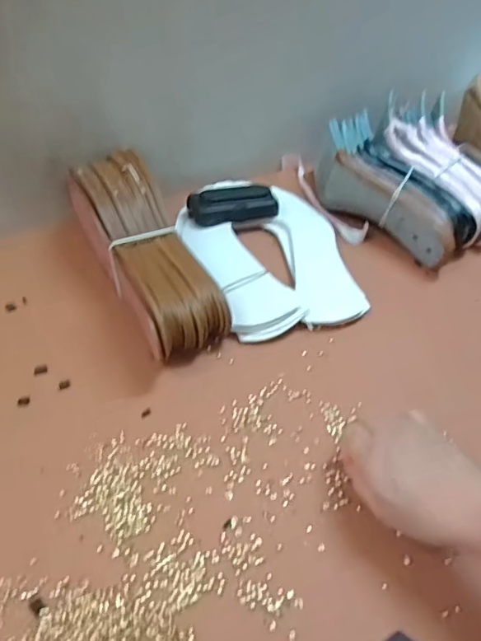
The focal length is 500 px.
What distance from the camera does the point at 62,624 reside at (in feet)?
1.025

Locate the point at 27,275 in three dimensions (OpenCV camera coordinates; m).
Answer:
(-0.219, -0.046, 0.515)

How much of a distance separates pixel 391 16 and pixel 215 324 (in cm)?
112.4

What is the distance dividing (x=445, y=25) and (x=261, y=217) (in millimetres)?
945

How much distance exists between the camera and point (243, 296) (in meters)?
0.510

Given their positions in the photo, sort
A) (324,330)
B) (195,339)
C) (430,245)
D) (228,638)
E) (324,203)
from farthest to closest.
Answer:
(324,203)
(430,245)
(324,330)
(195,339)
(228,638)

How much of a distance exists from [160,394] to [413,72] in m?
1.166

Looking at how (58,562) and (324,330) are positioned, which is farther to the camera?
(324,330)

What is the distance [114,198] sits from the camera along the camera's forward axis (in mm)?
496

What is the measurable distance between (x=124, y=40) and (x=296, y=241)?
285mm

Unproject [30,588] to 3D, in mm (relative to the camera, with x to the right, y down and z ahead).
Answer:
(-136, 174, 325)

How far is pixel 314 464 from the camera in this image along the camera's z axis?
0.405 m

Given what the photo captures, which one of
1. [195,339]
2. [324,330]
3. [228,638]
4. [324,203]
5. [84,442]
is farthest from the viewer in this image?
[324,203]

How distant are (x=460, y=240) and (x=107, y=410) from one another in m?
0.439

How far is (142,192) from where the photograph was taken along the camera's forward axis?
509 mm

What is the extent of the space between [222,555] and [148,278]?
23.9cm

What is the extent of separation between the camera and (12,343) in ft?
1.485

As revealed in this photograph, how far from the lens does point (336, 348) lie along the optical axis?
491mm

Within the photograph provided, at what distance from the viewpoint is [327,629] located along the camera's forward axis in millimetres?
326

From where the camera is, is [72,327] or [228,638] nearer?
[228,638]

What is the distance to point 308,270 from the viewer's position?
540 millimetres

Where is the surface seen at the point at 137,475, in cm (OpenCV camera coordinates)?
(-7.9, 11.9, 38.3)

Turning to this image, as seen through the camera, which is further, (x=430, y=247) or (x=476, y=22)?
(x=476, y=22)
